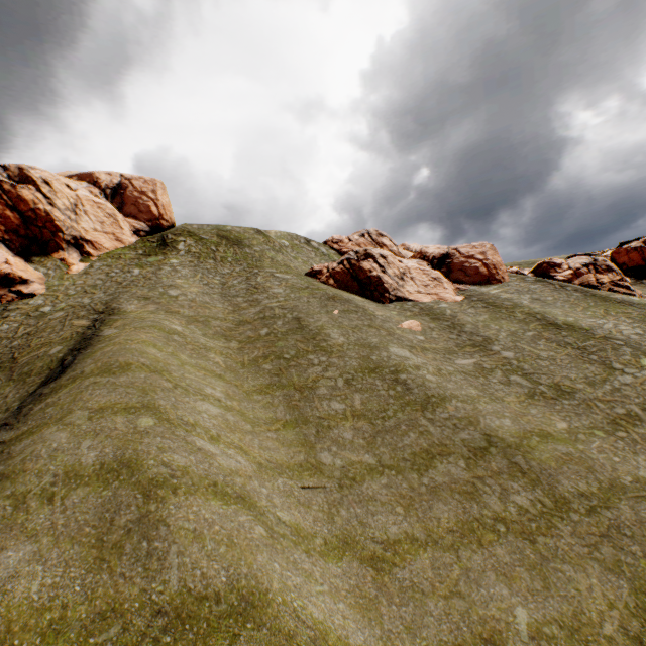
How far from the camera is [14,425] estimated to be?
1262 cm

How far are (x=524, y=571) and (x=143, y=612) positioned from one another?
38.6ft

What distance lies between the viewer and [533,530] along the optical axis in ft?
40.8

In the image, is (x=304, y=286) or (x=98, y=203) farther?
(x=98, y=203)

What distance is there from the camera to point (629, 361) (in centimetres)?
2228

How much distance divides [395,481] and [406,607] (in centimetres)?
466

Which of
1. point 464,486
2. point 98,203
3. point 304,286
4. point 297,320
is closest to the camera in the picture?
point 464,486

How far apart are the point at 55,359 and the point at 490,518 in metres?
24.9

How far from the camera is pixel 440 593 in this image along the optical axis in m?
10.3

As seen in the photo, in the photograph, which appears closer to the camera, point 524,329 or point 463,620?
point 463,620

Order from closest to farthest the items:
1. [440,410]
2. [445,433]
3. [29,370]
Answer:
[445,433] → [440,410] → [29,370]

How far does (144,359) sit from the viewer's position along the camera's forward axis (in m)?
16.1

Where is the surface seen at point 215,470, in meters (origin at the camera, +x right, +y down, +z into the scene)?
(-3.68, 5.06, 11.06)

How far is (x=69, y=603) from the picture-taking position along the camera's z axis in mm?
7059

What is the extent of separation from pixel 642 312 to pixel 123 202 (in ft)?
202

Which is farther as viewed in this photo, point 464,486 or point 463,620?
point 464,486

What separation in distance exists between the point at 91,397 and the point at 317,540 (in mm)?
10311

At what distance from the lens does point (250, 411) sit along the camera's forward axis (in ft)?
55.9

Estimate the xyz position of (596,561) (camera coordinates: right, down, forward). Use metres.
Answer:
(9.73, 8.50, 11.51)

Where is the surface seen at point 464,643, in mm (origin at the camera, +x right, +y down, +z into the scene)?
(4010, 9061, 9133)

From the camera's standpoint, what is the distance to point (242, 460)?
12.7 meters

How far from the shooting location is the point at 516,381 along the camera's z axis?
71.6 ft

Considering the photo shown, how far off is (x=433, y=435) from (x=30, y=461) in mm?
16002
